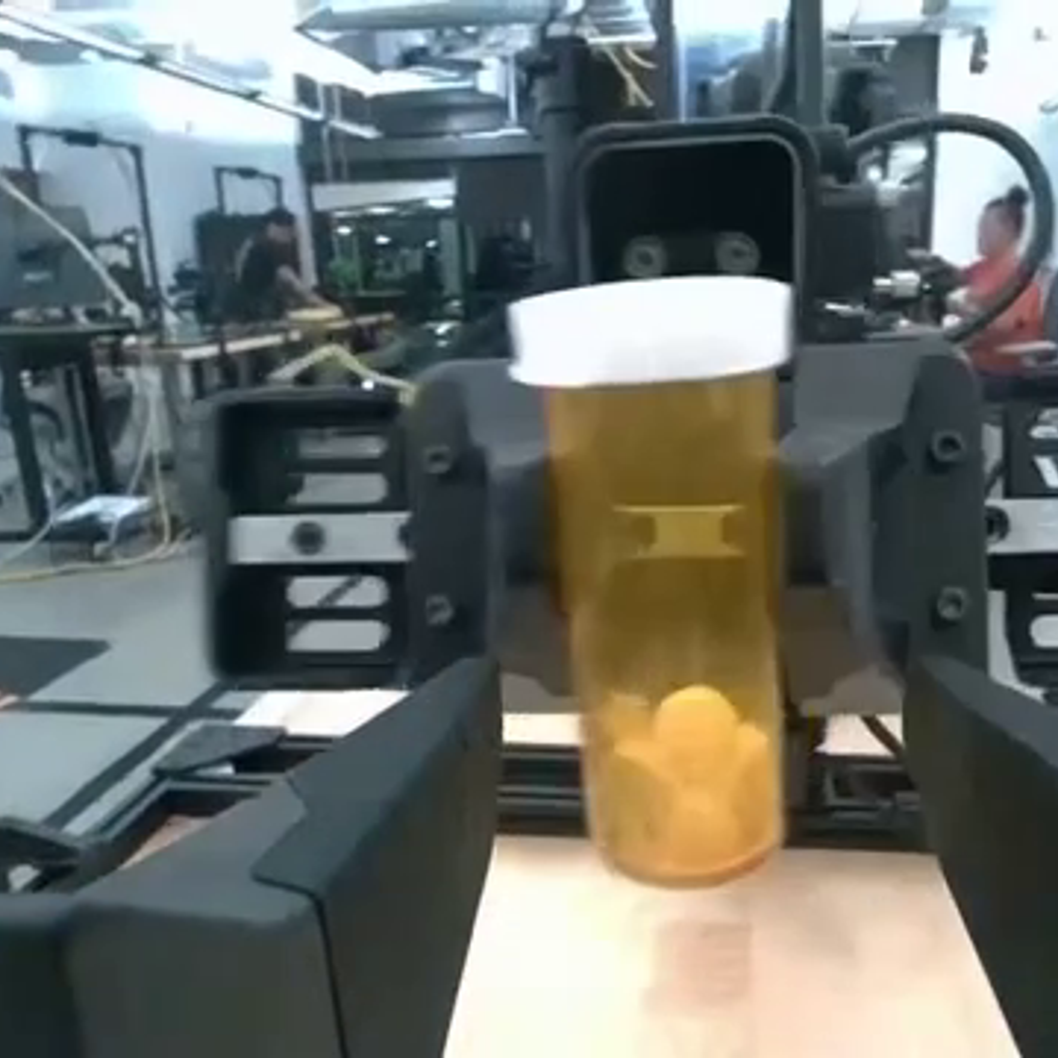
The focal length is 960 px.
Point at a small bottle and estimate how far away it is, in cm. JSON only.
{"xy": [650, 354], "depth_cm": 8.3}
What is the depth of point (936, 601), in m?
0.150
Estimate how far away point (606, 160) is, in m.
0.188
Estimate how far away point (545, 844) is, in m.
0.535
